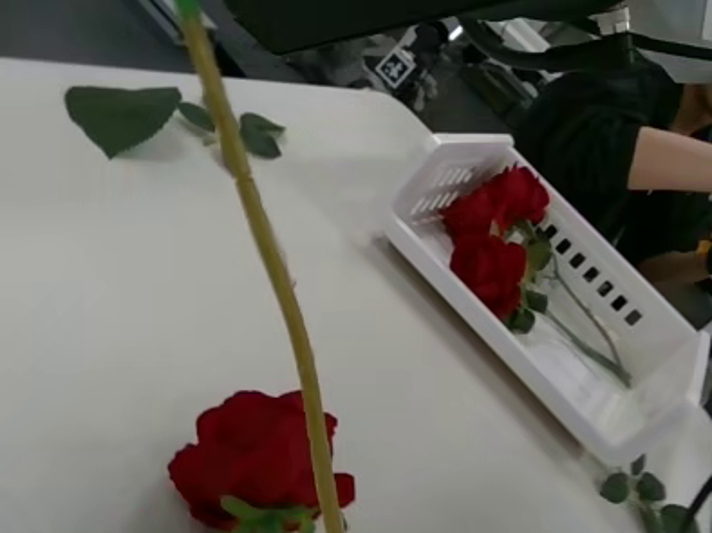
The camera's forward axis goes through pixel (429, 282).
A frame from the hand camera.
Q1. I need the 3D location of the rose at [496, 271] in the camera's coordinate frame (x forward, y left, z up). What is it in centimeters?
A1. (72.2, -6.7, 1.1)

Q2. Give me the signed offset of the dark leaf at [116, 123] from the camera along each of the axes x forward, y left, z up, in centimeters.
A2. (56.5, 25.1, 12.7)

